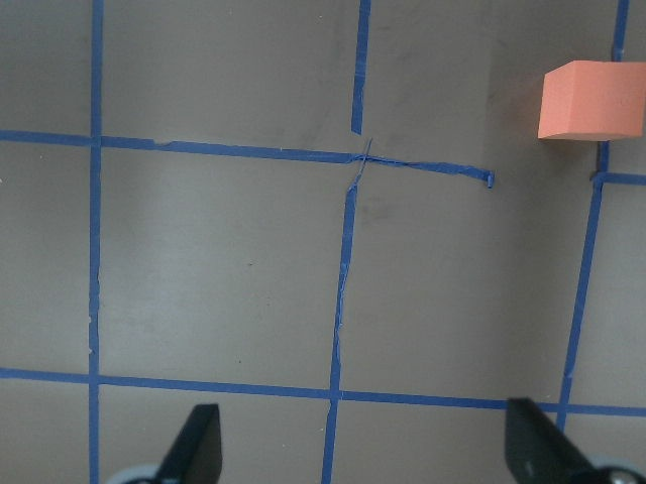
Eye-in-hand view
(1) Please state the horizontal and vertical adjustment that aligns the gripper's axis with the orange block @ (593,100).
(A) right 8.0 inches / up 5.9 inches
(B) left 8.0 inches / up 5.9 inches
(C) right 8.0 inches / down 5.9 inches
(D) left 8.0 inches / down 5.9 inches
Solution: A
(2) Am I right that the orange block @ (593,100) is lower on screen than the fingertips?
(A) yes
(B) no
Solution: B
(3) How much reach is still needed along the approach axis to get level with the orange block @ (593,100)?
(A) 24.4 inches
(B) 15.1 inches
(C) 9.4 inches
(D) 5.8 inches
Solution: C
